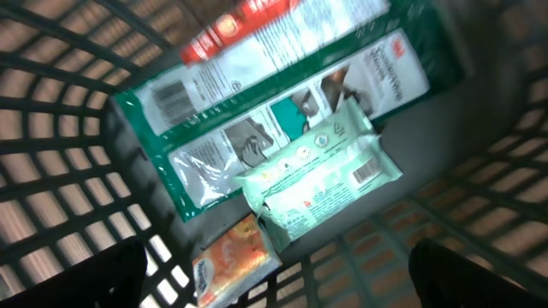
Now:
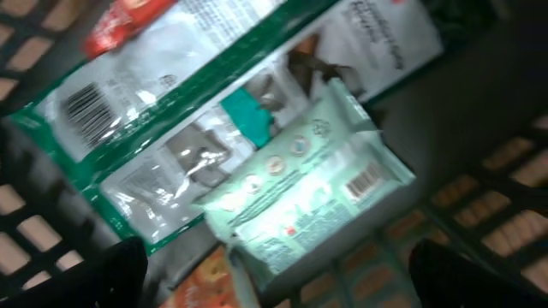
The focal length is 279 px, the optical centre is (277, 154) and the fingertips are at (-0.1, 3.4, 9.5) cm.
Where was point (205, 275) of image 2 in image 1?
[239, 233]
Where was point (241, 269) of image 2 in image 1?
[265, 232]
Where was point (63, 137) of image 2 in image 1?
[149, 116]
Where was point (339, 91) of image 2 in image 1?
[353, 107]
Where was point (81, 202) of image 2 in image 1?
[150, 166]
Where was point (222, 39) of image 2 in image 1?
[279, 64]
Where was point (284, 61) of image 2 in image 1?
[320, 83]
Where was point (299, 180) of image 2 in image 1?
[319, 165]
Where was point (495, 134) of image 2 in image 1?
[461, 150]
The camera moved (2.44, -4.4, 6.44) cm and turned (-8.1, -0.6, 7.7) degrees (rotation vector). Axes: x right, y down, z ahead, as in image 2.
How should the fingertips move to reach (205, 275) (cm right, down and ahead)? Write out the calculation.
In image 1: (239, 233)
Lens distortion: small
With the camera's turn undone = (239, 233) rotated by (8.1, 0.6, -7.7) degrees = (251, 196)
Parallax in y = 196 - 275 = -79 px
Pixels from centre = 196 - 154 = 42 px
Depth = (focal length × move down - pixels from centre × move ahead) / parallax = (279 × (-4.4) - 42 × 6.44) / (-79) = (-1227.6 - 270.48) / (-79) = -1498.08 / (-79) = 19.0 cm
Right of the camera = (x - centre x) × depth / focal length = (205 - 277) × 19.0 / 279 = -4.9 cm
Down from the camera = (y - centre y) × depth / focal length = (275 - 154) × 19.0 / 279 = 8.2 cm
Offset = (right, down, depth) - fingertips = (-4.9, 8.2, 19.0) - (-0.1, 3.4, 9.5) = (-4.8, 4.8, 9.5) cm
If I closed now, would that point be between the fingertips? no
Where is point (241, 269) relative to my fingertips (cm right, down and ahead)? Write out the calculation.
In image 1: (265, 232)
Lens distortion: small
With the camera's turn undone = (265, 232) rotated by (8.1, 0.6, -7.7) degrees = (276, 192)
Parallax in y = 192 - 269 = -77 px
Pixels from centre = 192 - 154 = 38 px
Depth = (focal length × move down - pixels from centre × move ahead) / parallax = (279 × (-4.4) - 38 × 6.44) / (-77) = (-1227.6 - 244.72) / (-77) = -1472.32 / (-77) = 19.1 cm
Right of the camera = (x - centre x) × depth / focal length = (241 - 277) × 19.1 / 279 = -2.5 cm
Down from the camera = (y - centre y) × depth / focal length = (269 - 154) × 19.1 / 279 = 7.9 cm
Offset = (right, down, depth) - fingertips = (-2.5, 7.9, 19.1) - (-0.1, 3.4, 9.5) = (-2.4, 4.5, 9.6) cm
If I closed now, would that point be between the fingertips? no
